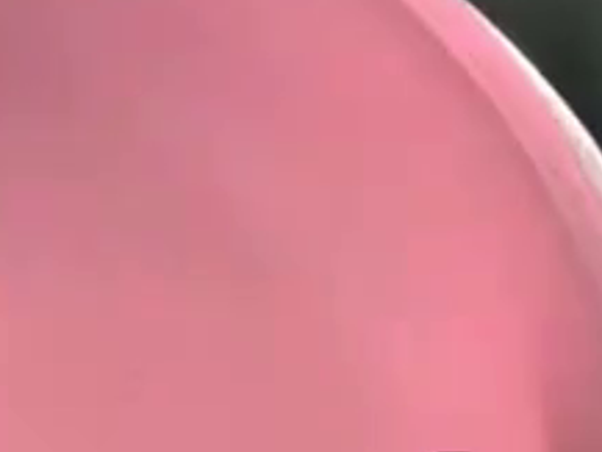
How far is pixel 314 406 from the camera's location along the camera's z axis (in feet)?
0.52

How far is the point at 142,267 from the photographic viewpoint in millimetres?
171

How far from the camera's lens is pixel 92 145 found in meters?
0.17

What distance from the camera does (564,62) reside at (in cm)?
18.5

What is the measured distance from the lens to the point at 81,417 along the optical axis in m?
0.18

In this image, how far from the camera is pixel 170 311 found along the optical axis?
0.17 m
